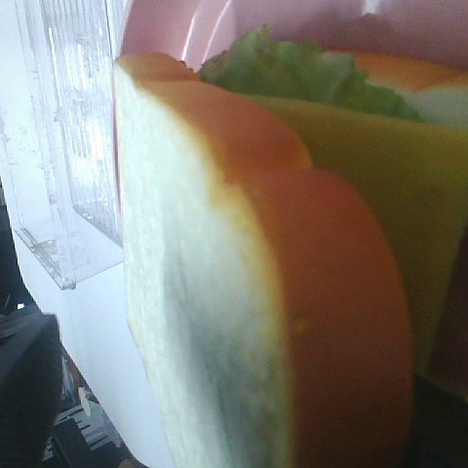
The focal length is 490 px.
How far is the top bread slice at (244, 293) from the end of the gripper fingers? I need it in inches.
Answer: ~2.2 in
